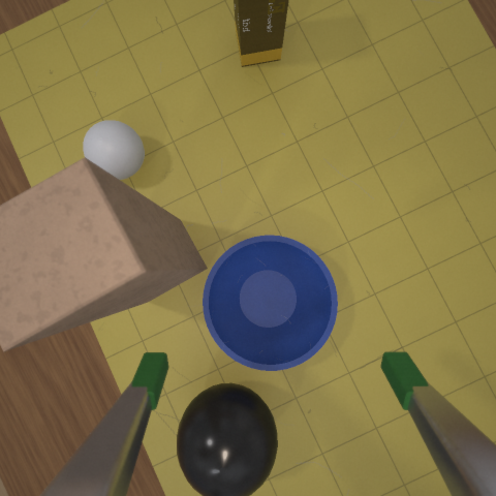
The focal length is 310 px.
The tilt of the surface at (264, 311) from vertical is 90 deg.
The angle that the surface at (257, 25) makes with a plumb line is 0 deg.
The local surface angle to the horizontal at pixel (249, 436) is 39 deg.
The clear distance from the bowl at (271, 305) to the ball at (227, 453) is 1.1 cm.
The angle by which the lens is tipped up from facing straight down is 4 deg.
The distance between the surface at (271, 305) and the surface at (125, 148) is 13.3 cm.
